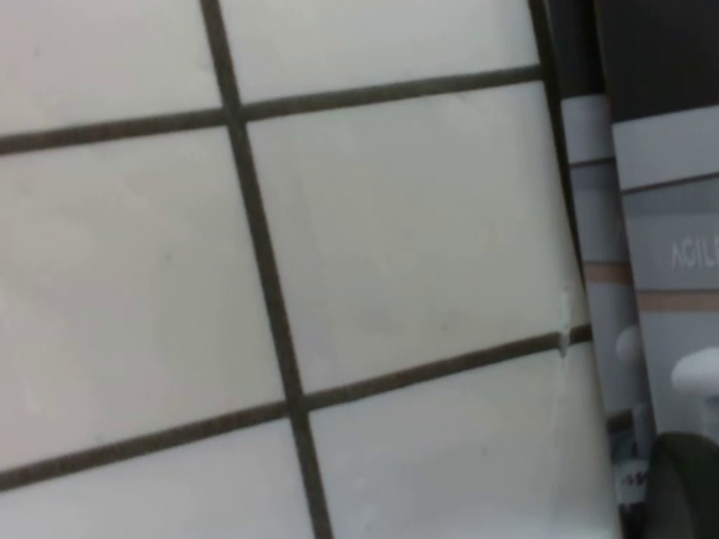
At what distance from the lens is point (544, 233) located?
5.38 inches

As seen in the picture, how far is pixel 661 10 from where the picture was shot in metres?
0.134

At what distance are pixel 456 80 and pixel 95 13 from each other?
5.4 centimetres

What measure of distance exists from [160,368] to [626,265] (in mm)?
75

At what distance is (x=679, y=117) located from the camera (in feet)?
0.431

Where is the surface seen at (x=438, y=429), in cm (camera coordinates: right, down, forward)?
(1.2, 2.5, 12.9)

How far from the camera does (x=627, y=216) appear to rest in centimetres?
13.5

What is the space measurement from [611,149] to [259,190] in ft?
0.190

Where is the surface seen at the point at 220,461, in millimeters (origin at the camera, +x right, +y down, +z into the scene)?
(-19, 27, 118)

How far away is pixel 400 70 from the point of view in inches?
5.14

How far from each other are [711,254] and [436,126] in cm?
4.7

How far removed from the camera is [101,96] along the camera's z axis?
11.6cm

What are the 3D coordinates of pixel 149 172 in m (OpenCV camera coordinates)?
(-0.029, -0.013, 0.118)

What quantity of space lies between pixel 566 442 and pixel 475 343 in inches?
0.87

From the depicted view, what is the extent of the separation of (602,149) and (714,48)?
0.073ft

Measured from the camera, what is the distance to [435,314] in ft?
0.427

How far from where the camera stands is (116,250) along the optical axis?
115mm

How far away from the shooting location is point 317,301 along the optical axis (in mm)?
124
